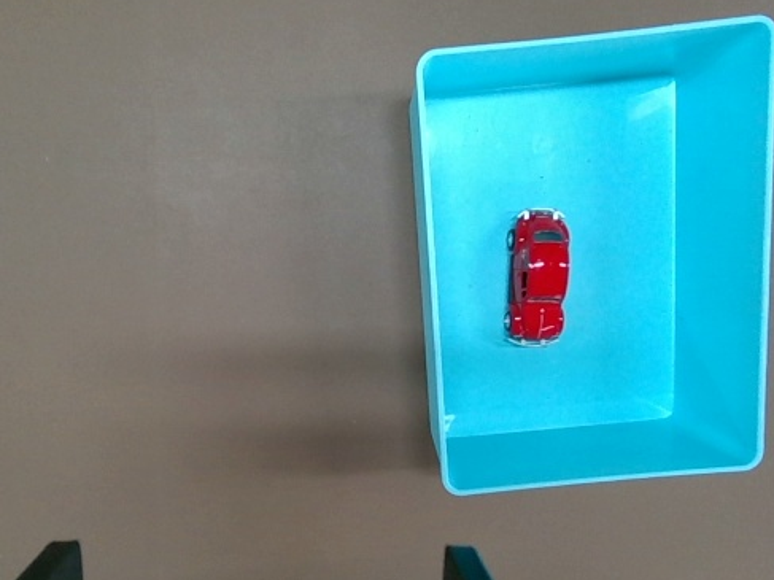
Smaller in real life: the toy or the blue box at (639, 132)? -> the toy
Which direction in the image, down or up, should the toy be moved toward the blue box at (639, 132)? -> up
